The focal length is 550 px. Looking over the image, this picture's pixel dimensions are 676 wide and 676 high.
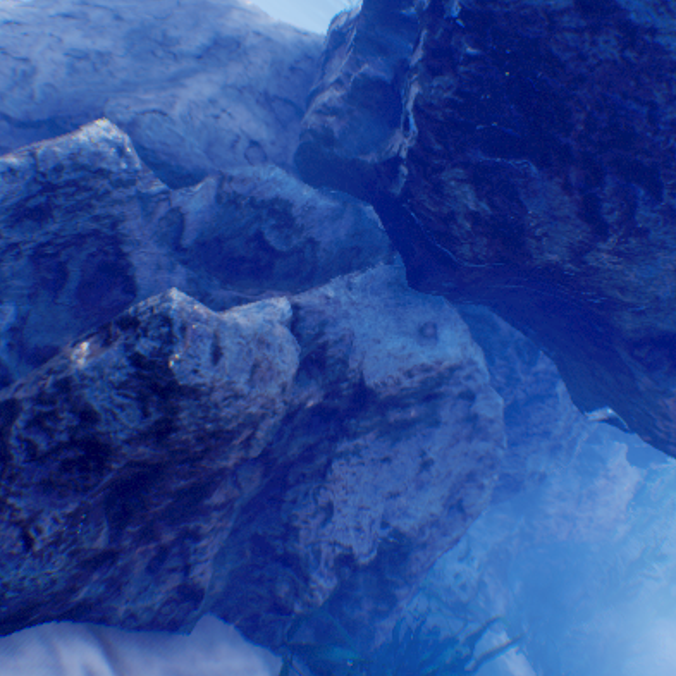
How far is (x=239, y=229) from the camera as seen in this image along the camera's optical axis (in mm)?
5955

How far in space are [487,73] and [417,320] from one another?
8.58 ft

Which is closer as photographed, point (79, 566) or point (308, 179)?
point (79, 566)

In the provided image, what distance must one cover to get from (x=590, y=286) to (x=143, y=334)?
384cm

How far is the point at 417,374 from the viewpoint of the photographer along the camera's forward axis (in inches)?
228

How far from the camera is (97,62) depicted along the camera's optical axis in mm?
6628

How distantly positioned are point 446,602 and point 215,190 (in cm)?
819

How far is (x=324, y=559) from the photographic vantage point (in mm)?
5883

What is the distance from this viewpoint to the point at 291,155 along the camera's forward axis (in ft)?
23.3

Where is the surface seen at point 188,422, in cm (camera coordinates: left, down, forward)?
(103, 55, 401)

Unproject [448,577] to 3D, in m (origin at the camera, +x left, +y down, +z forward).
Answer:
(-2.01, 4.18, 10.51)

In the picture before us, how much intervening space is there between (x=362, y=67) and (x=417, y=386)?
145 inches

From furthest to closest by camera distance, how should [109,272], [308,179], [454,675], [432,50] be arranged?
[454,675]
[308,179]
[109,272]
[432,50]

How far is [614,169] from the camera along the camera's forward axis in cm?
436

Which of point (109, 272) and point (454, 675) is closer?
point (109, 272)

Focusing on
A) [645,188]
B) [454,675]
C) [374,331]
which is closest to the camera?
[645,188]

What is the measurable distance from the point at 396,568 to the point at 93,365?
4.65m

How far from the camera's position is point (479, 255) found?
205 inches

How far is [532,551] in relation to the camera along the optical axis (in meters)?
14.1

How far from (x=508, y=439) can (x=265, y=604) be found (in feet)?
15.6

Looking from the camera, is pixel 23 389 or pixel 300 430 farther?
pixel 300 430

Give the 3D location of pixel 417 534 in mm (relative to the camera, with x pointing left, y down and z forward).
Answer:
(-913, 2152, 6564)

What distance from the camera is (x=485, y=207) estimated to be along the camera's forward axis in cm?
492
